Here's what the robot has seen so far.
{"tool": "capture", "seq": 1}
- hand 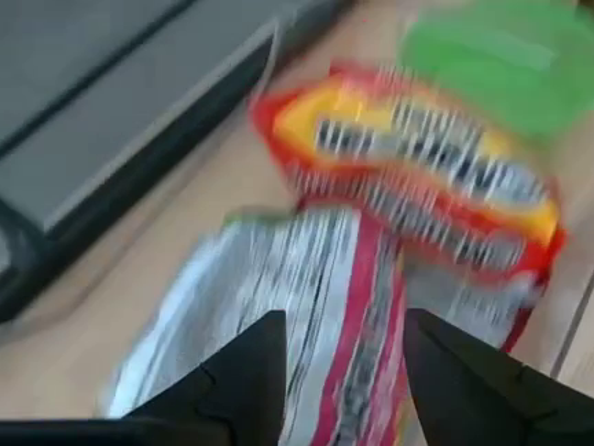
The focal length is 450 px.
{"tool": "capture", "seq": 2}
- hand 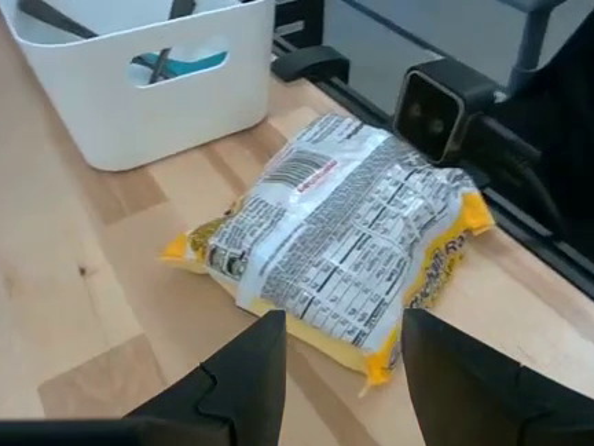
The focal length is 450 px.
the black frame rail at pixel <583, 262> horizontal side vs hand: Right.
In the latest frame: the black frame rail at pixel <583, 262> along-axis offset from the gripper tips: 0.121 m.
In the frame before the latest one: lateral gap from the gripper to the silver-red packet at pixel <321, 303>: Left by 0.007 m.
